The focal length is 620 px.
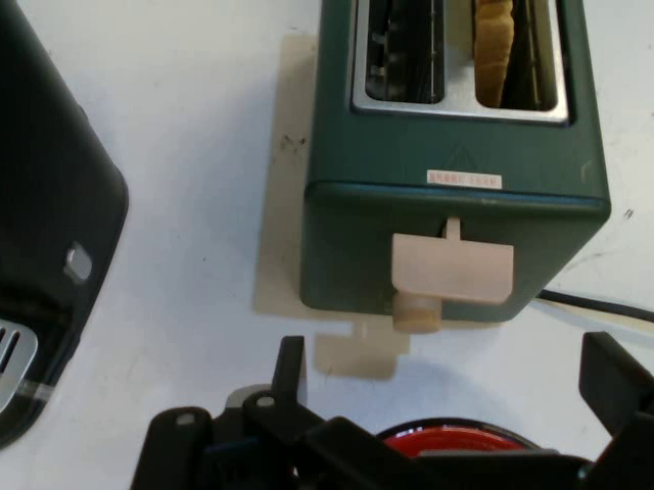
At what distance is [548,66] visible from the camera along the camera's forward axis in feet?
0.929

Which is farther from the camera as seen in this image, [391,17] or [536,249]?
[391,17]

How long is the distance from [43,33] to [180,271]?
0.232 m

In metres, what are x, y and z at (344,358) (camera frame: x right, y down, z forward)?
(0.011, 0.071, 0.383)

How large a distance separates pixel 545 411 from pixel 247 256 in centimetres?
20.9

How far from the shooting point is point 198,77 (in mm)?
468

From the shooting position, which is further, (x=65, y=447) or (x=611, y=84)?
(x=611, y=84)

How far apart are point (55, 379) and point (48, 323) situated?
0.035 meters

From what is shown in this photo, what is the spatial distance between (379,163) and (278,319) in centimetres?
16.8

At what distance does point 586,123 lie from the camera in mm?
267

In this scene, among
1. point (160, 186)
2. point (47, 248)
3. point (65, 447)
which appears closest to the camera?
point (47, 248)

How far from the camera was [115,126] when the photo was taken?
0.448m

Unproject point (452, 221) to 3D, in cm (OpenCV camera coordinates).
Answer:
(5.2, -1.0, 25.8)

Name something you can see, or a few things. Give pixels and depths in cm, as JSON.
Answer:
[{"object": "green toaster", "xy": [450, 134], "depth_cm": 26.1}]

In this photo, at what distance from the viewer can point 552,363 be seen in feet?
1.267

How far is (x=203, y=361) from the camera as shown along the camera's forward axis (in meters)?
0.380

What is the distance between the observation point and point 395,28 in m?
0.388

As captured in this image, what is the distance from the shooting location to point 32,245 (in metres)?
0.315
